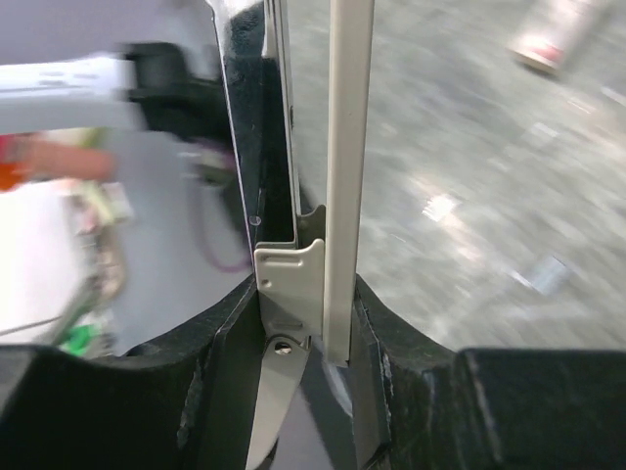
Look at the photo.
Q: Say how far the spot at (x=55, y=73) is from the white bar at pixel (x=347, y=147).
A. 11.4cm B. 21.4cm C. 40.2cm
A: C.
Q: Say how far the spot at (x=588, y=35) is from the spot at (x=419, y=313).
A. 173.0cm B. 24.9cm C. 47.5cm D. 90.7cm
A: B.
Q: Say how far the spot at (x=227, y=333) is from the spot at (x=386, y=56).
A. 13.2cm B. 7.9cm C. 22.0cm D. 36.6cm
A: D.
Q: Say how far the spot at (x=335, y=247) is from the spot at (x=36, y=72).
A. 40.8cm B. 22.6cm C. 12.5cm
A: A.
